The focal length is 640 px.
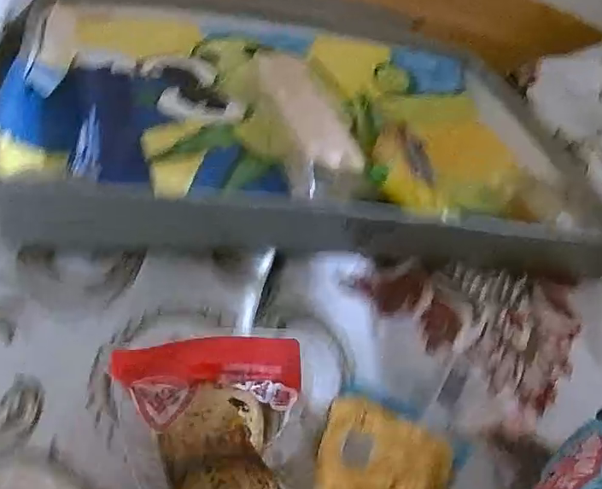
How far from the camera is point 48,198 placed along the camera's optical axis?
250 mm

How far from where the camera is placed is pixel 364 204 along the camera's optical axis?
297 millimetres

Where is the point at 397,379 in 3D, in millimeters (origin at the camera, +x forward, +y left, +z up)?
(282, -45, -60)

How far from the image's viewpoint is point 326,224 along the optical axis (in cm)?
29.6

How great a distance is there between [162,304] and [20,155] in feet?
0.310

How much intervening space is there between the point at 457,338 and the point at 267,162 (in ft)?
0.472

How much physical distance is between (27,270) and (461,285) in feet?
0.704

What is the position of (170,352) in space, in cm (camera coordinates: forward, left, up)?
(17.8, 3.8, -3.1)

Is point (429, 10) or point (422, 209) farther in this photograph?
point (429, 10)

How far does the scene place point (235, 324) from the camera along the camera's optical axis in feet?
0.861

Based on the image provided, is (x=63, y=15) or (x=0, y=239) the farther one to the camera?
(x=63, y=15)

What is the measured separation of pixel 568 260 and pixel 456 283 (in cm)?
8.4

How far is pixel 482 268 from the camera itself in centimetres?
33.8

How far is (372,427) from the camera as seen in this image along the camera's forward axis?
0.834 feet

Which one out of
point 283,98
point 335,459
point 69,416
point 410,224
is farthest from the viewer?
point 283,98

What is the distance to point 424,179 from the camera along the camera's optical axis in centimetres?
36.1

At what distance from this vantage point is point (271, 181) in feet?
1.135

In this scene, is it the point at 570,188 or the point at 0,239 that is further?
the point at 570,188

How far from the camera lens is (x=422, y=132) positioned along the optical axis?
0.451m

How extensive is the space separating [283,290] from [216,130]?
12.6 cm

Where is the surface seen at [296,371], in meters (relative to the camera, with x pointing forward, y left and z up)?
(0.183, 0.001, -0.037)

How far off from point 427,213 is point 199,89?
0.179 m

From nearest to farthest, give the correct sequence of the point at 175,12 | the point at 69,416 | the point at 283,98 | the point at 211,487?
the point at 211,487, the point at 69,416, the point at 283,98, the point at 175,12
